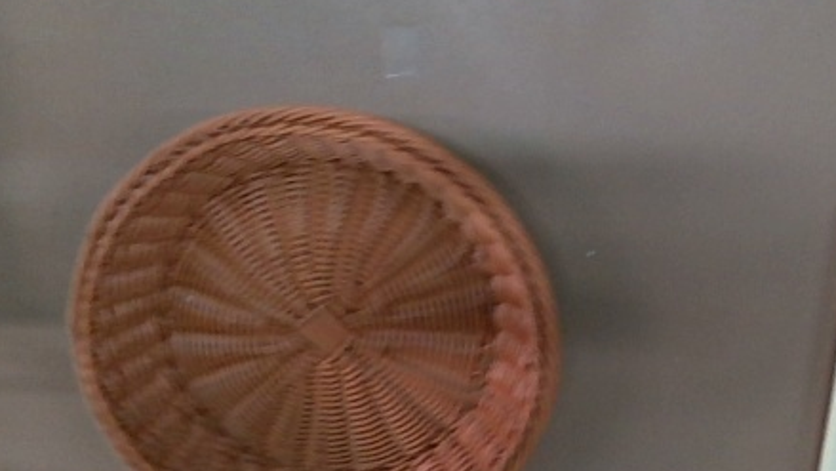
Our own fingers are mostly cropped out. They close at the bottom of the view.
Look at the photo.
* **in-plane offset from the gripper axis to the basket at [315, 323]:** Left by 111 mm / down by 65 mm
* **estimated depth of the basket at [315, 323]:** 495 mm
